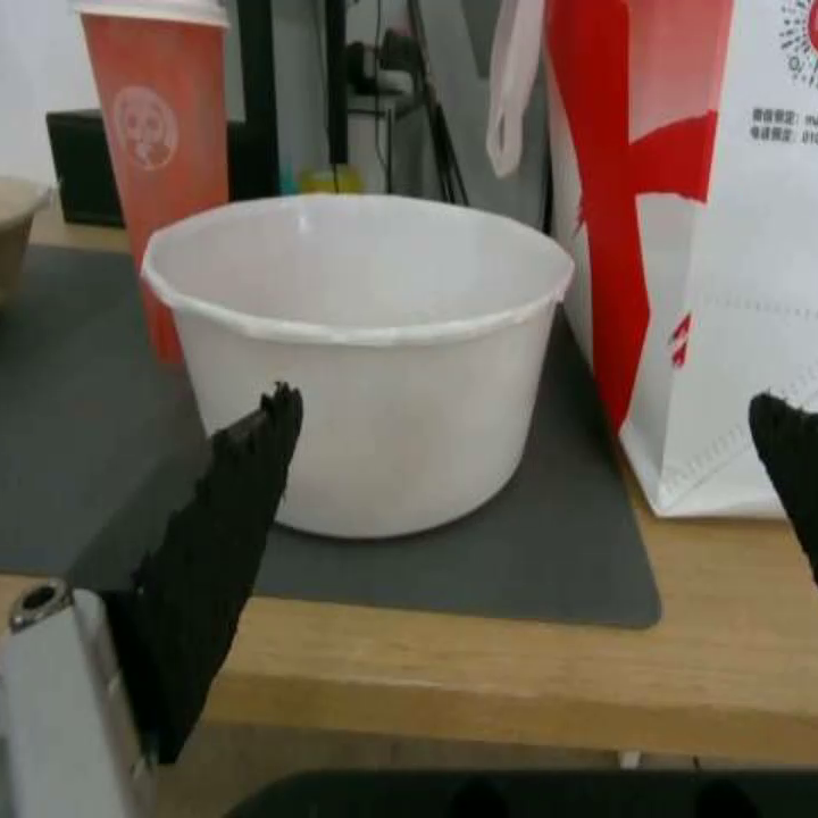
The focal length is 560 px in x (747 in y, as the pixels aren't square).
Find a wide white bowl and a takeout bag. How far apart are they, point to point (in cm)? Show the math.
Wide white bowl: at (359, 352), depth ≈ 22.0 cm
Takeout bag: at (802, 228), depth ≈ 26.0 cm
Gap across the image ≈ 20.5 cm
Depth gap = 26.0 - 22.0 = 4.0 cm
Straight-line distance = sqrt(gap across the image^2 + depth gap^2) = sqrt(20.5^2 + 4.0^2) = 20.9 cm
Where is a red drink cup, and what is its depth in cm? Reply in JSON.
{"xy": [160, 148], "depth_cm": 34.6}
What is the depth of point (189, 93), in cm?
34.9
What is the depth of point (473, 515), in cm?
29.2
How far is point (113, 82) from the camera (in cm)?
32.2
